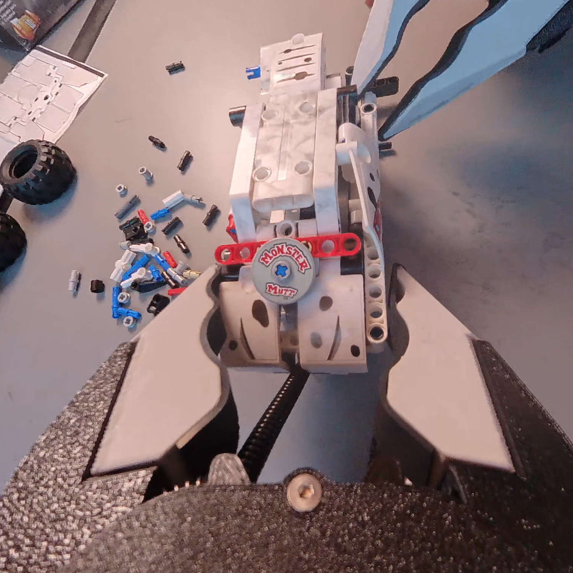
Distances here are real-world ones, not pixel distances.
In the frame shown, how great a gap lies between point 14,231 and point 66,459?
28.8cm

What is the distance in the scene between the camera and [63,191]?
289 mm

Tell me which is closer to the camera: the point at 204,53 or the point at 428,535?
the point at 428,535

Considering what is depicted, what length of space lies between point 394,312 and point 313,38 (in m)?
0.14

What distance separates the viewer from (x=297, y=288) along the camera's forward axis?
109 millimetres

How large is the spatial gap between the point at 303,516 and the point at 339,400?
0.405 feet

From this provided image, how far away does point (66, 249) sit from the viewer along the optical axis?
269mm

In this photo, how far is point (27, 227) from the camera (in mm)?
292

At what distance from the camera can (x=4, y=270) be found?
282 millimetres

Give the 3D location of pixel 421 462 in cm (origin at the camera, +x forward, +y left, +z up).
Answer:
(6.3, -3.0, -3.9)

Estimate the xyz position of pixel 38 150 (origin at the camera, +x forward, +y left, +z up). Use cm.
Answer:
(27.8, 20.1, 11.1)

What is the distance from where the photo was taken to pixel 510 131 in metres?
0.18

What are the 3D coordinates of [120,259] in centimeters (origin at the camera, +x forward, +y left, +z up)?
(24.8, 12.5, 2.0)

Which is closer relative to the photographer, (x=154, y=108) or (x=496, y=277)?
(x=496, y=277)

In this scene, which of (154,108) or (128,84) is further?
(128,84)

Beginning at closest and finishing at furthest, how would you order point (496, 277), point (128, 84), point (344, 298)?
point (344, 298)
point (496, 277)
point (128, 84)

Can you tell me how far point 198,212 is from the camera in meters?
0.24

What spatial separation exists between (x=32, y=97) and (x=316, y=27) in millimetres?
297

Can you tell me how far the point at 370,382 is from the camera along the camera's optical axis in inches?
6.43

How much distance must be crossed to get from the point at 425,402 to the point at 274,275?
6.4 cm

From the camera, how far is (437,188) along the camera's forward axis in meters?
0.19

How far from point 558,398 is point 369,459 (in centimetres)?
9.7

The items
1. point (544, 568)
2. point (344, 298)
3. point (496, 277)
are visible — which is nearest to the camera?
point (544, 568)
